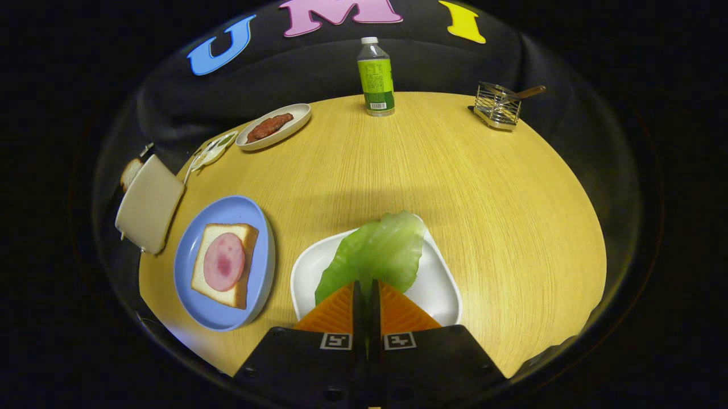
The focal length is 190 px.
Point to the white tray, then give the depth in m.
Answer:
[441,295], 0.149 m

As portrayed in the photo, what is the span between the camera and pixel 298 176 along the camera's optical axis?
10.47 inches

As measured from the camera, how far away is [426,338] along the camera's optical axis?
0.062m

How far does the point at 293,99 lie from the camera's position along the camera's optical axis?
0.479 m

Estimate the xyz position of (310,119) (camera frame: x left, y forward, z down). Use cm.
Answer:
(14.4, 38.8, -26.1)

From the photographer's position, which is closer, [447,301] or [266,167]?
[447,301]

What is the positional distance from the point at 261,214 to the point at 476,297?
0.252 m

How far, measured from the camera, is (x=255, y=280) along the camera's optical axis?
17.0 cm

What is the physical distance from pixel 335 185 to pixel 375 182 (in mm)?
54

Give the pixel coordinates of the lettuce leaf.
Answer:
(375, 250)

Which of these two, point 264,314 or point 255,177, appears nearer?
point 264,314

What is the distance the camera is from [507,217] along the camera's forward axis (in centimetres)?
19.1

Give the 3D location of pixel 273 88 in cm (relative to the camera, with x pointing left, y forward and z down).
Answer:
(31.9, 42.1, -47.4)

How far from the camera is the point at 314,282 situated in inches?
6.66

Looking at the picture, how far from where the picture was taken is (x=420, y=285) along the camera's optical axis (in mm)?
159

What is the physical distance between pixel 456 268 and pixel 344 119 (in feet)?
1.279

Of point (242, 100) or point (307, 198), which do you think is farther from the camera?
point (242, 100)

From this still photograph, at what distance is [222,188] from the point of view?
0.923ft

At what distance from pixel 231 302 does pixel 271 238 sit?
0.331 ft

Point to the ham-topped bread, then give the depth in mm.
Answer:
(224, 264), 160 mm
